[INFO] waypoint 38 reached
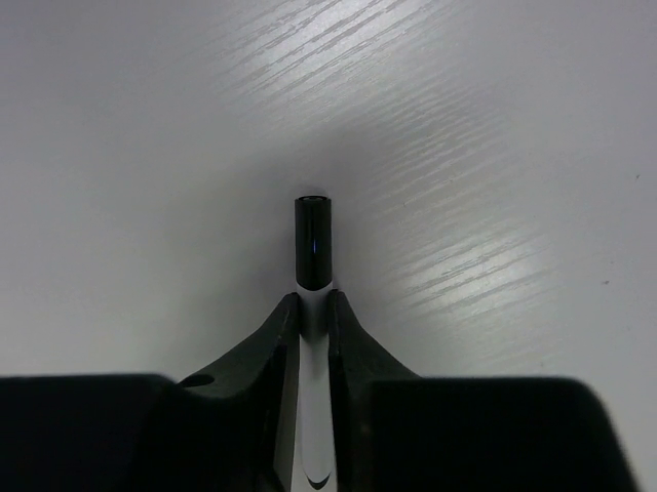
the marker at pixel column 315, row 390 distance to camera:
15.3cm
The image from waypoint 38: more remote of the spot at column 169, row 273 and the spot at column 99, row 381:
the spot at column 169, row 273
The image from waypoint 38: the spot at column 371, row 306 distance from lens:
15.1cm
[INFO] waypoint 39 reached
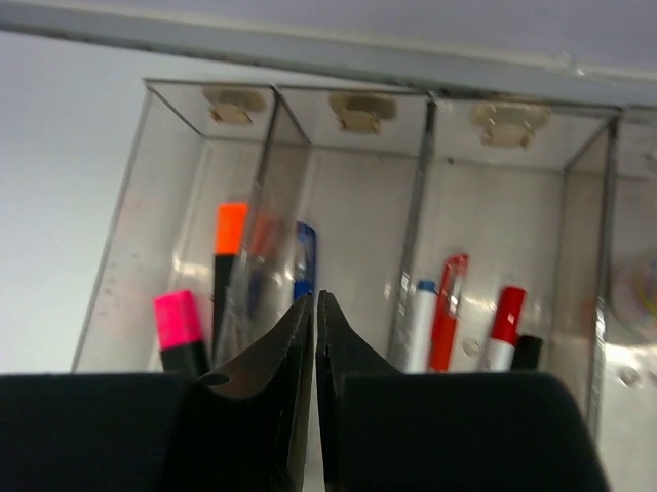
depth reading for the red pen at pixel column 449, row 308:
22.6cm
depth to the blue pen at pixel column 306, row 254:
24.8cm
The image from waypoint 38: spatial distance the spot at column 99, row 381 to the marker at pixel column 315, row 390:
12.7cm
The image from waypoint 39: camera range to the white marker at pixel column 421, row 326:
22.1cm
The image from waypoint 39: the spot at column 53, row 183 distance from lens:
30.5cm
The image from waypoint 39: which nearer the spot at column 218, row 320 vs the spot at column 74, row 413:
the spot at column 74, row 413
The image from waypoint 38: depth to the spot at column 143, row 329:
15.6cm
